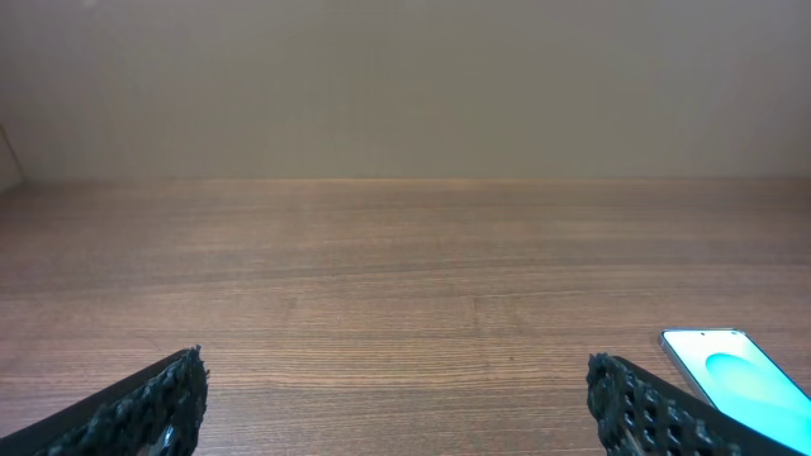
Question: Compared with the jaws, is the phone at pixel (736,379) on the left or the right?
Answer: Right.

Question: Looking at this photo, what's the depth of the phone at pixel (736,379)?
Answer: 0.297 metres.

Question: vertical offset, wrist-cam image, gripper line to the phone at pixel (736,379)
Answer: 0.157 metres down.

